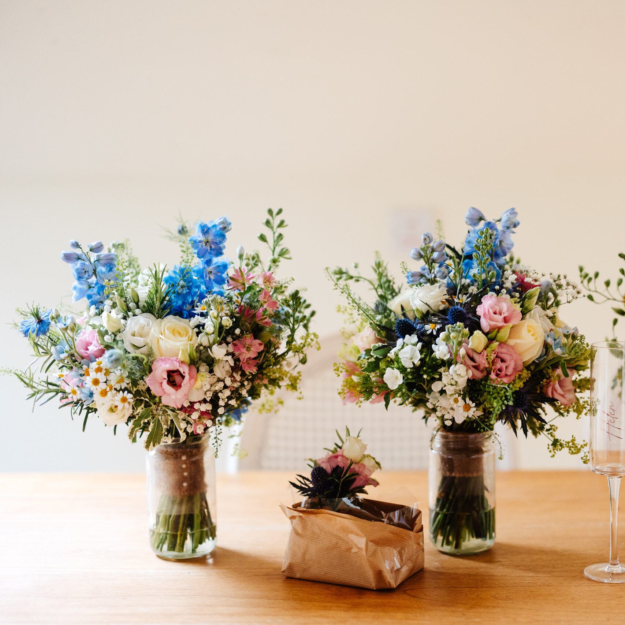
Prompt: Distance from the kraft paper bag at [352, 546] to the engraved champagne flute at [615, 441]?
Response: 10.7 in

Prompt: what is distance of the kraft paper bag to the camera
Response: 40.3 in

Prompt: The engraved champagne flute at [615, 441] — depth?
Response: 40.7 in

